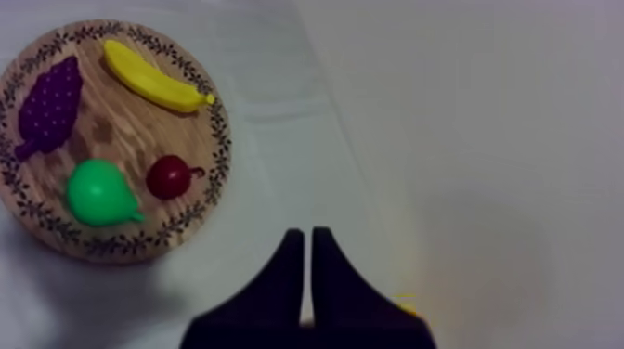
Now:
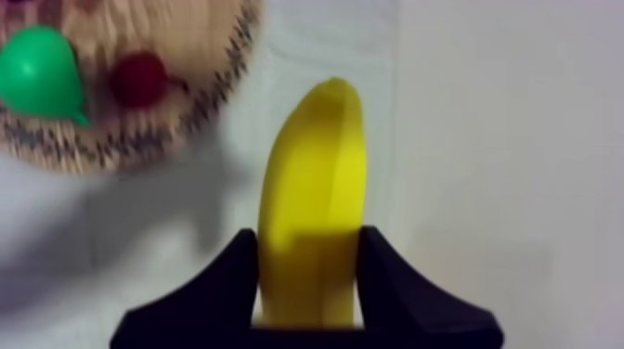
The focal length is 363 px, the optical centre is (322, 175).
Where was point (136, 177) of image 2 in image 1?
[191, 246]
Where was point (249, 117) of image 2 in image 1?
[246, 175]
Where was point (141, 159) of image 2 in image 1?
[190, 230]
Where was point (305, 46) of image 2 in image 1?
[260, 112]
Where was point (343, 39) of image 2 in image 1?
[281, 95]
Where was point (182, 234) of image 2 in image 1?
[239, 274]
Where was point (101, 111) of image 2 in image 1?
[149, 208]
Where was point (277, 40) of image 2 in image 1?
[239, 115]
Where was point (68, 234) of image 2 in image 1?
[160, 306]
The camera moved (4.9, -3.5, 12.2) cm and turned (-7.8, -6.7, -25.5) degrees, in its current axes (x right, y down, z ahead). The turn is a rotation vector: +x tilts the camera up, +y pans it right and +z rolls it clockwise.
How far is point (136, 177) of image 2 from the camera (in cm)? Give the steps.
Same point in image 1: (191, 246)
Lens distortion: too large to triangulate
Depth ≈ 28.2 cm
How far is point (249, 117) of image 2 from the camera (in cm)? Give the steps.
Same point in image 1: (246, 175)
Lens distortion: small
With the camera's turn undone = (246, 175) rotated by (7.8, 6.7, 25.5) degrees = (306, 104)
Parallax in x = 306 − 249 = 57 px
Pixels from centre = 306 − 322 = -16 px
Depth = (focal length × move right − pixels from centre × move ahead) ÷ parallax = (363 × 4.9 − (-16) × 12.2) ÷ 57 = (1778.7 − (-195.2)) ÷ 57 = 1973.9 ÷ 57 = 34.6 cm
